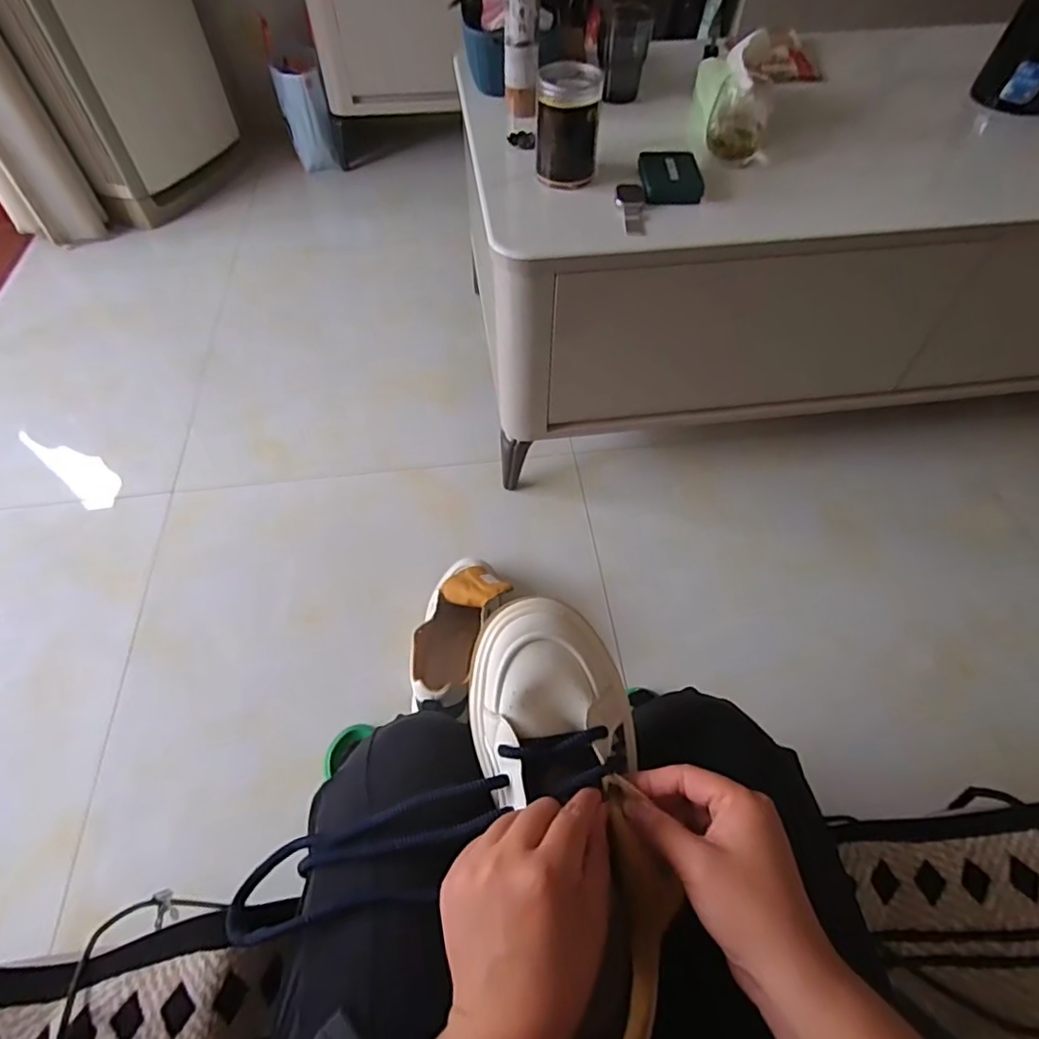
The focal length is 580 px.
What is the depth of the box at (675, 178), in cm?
79.6
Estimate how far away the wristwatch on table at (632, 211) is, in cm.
76.1
